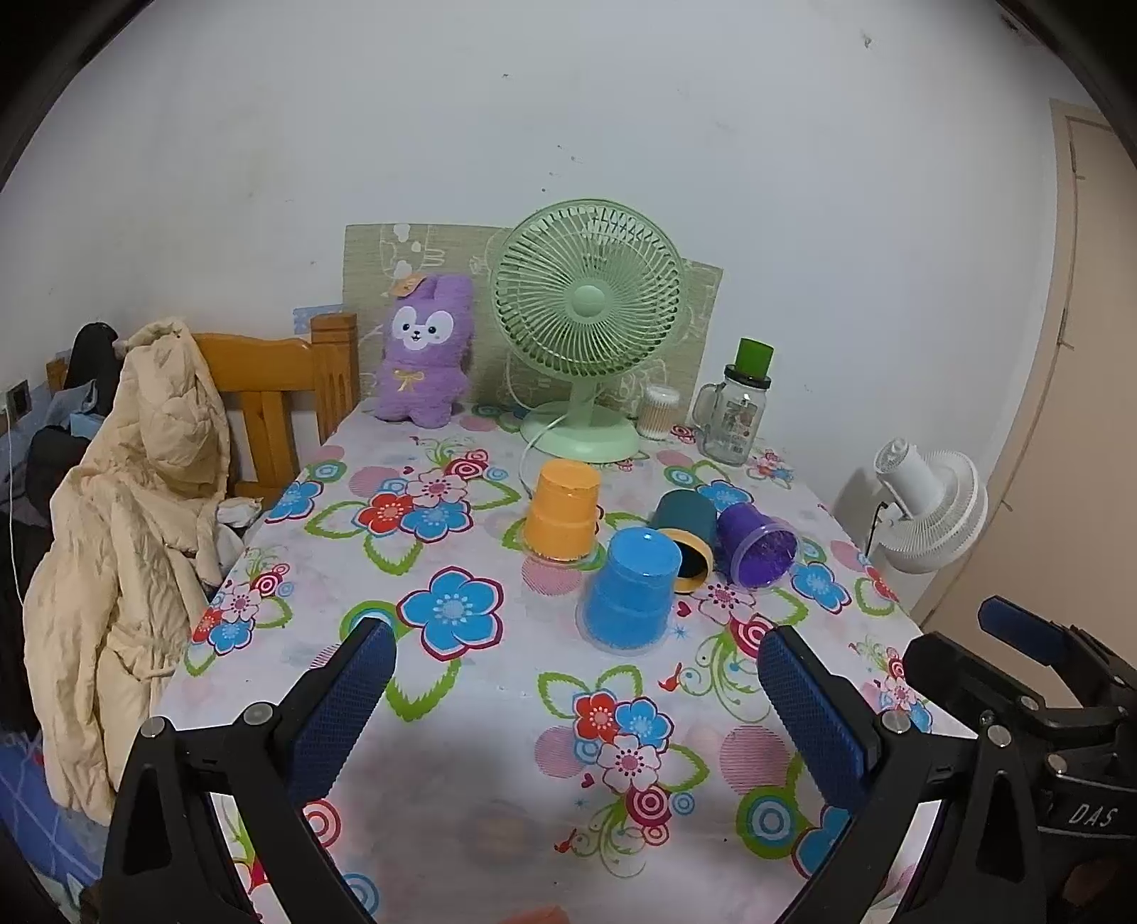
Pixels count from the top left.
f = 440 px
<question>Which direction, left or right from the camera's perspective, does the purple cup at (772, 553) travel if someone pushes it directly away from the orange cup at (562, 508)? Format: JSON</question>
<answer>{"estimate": "right"}</answer>
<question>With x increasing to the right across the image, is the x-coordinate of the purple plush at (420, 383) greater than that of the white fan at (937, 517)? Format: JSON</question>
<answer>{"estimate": "no"}</answer>
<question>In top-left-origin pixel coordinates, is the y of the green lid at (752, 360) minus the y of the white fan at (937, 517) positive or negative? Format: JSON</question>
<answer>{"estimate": "negative"}</answer>
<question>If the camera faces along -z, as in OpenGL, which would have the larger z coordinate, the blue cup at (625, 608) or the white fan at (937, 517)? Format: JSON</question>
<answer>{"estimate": "the blue cup"}</answer>
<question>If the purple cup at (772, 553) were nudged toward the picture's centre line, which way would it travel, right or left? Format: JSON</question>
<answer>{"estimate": "left"}</answer>
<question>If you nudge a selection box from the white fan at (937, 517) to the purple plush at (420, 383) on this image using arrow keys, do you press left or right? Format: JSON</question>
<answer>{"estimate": "left"}</answer>
